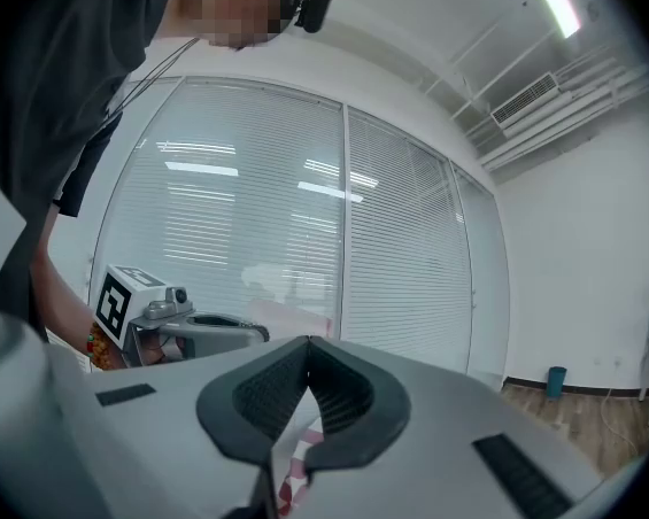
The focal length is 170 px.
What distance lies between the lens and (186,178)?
58.2 centimetres

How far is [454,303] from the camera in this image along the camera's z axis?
100.0cm

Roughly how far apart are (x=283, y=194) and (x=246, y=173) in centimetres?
19.5

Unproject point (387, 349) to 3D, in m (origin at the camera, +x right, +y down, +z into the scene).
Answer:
(0.310, 0.439, 0.773)

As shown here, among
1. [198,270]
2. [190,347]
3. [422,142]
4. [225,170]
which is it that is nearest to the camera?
[190,347]

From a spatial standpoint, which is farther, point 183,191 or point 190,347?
point 183,191

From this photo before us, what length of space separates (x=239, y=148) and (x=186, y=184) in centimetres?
29.8

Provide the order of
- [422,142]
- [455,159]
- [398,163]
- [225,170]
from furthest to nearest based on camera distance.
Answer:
[455,159] → [422,142] → [398,163] → [225,170]

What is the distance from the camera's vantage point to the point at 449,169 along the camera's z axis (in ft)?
4.22

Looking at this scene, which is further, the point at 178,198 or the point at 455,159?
the point at 455,159

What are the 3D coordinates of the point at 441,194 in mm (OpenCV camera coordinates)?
(910, -493, 1157)

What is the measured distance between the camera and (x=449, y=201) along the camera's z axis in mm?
1181

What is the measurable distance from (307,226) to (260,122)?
2.128 feet

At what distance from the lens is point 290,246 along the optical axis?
2.297ft

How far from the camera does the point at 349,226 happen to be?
2.643 feet

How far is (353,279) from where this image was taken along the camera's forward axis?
770mm

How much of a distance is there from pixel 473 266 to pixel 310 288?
1.33 m

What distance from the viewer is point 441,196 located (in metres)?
1.15

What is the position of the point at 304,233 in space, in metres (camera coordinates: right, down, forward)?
(-0.083, -0.111, 0.730)

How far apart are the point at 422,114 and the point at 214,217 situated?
2101 millimetres

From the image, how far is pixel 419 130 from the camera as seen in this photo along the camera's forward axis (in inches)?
48.11

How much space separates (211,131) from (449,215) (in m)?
1.62

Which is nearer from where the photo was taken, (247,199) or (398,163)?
(247,199)
